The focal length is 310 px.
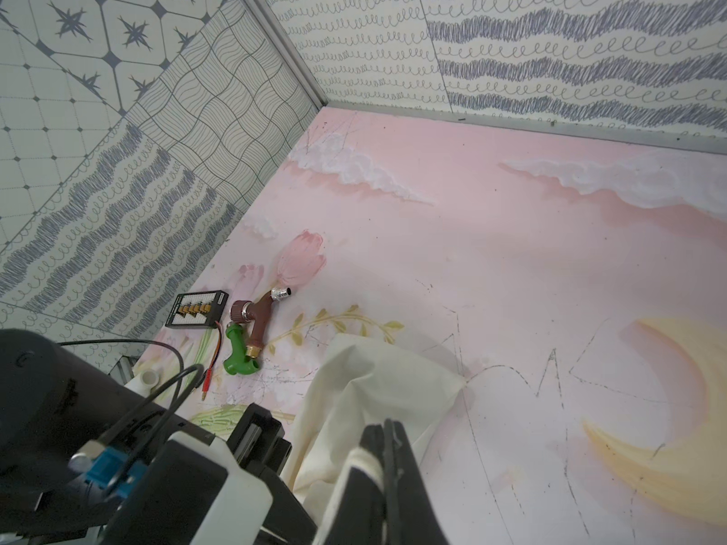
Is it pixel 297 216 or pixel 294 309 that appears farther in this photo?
pixel 297 216

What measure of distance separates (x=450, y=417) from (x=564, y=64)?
16.82 inches

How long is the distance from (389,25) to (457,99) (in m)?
0.158

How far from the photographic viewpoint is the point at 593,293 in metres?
0.316

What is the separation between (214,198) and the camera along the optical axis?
723 mm

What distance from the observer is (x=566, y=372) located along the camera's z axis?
0.987ft

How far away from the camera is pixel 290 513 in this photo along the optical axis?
0.180m

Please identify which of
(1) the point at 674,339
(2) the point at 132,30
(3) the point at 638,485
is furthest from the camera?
(2) the point at 132,30

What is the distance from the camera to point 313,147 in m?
0.703

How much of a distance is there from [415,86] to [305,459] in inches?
22.84

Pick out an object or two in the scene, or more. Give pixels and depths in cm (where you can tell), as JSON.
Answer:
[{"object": "small black board", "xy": [196, 309], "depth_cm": 62.4}, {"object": "cord", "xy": [363, 460]}]

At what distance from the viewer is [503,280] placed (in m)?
0.369

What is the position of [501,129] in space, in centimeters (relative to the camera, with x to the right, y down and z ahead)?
(21.9, -21.1, 46.6)

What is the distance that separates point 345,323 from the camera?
458 mm

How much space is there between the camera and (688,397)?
0.251m

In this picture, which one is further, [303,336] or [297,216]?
[297,216]

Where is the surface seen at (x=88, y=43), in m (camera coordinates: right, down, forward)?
(-0.439, -0.342, 0.507)

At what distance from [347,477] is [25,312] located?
772mm
